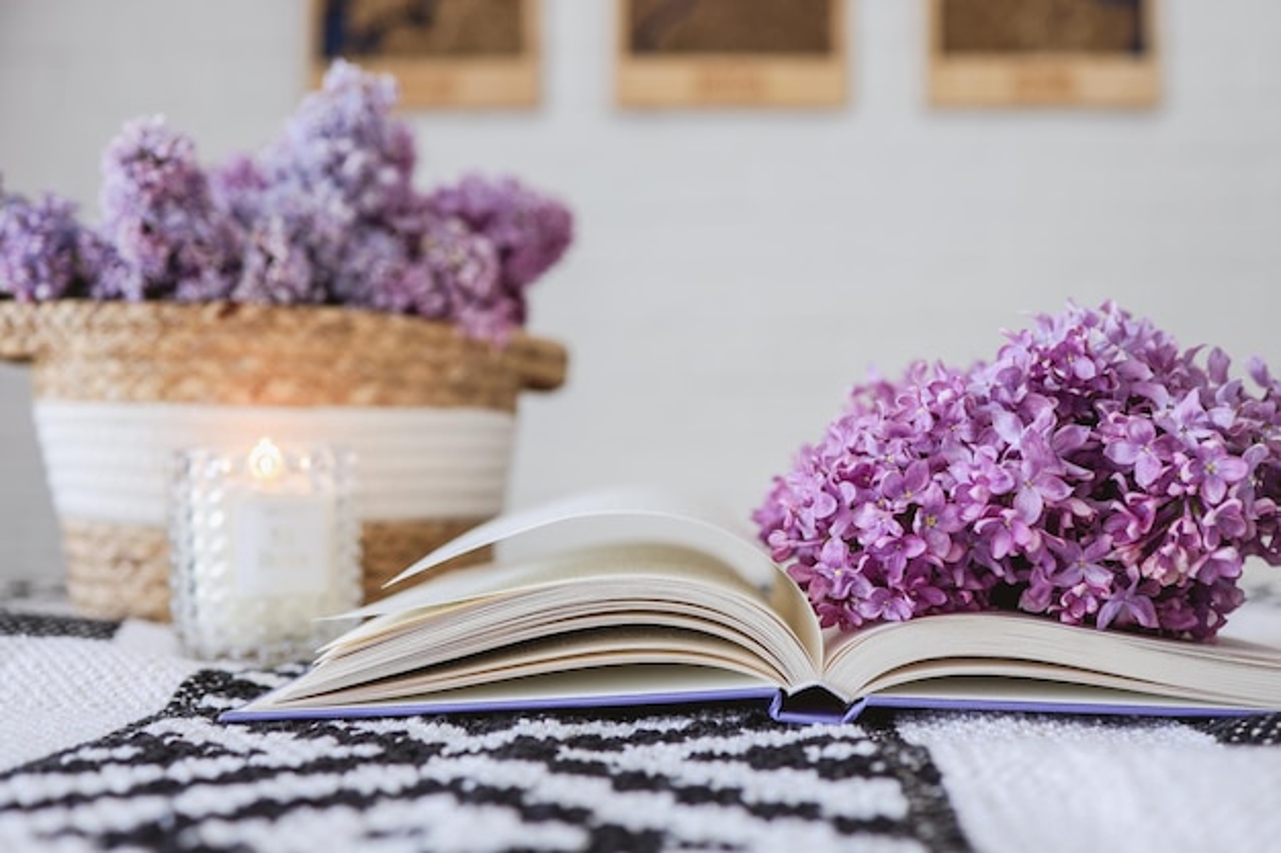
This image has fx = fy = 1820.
Of the book page seen at <565, 624> and the lit candle seen at <262, 551>, which lies nearer to the camera? Use a full sentence.
Answer: Of the book page seen at <565, 624> and the lit candle seen at <262, 551>, the one in front from the camera's view is the book page.
Give me the width of the lit candle seen at <262, 551>, please. Use a full sentence.
Answer: The width of the lit candle seen at <262, 551> is 7.3 cm.
Taking depth into account, what's the distance between the lit candle seen at <262, 551> and the book page seen at <565, 624>? Use a full sentence.
Answer: The distance separating the lit candle seen at <262, 551> and the book page seen at <565, 624> is roughly 16.9 cm.
